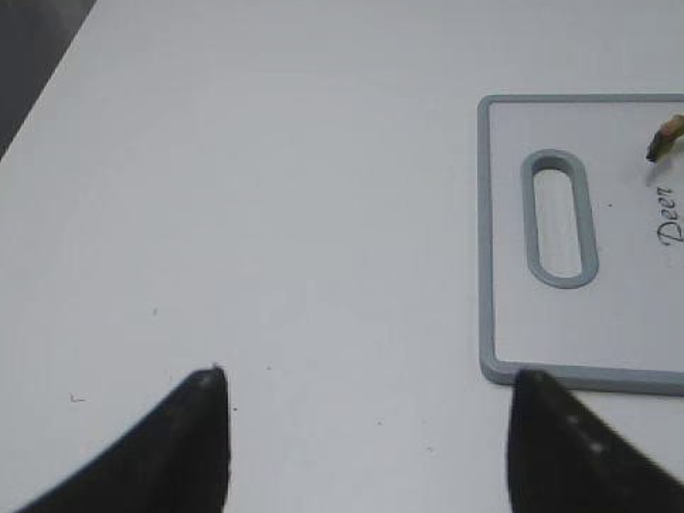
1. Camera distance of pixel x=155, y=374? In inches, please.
Measured from the camera, pixel x=155, y=374 is 15.6in away.
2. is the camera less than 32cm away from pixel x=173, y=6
No.
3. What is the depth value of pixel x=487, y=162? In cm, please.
Pixel x=487, y=162 sits 46.6cm from the camera.
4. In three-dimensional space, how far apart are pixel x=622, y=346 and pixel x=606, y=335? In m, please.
The straight-line distance between pixel x=622, y=346 and pixel x=606, y=335 is 0.010m.
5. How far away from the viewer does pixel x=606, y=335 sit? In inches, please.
The camera sees pixel x=606, y=335 at a depth of 14.7in.
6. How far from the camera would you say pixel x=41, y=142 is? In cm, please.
The distance between the lens and pixel x=41, y=142 is 53.9cm.
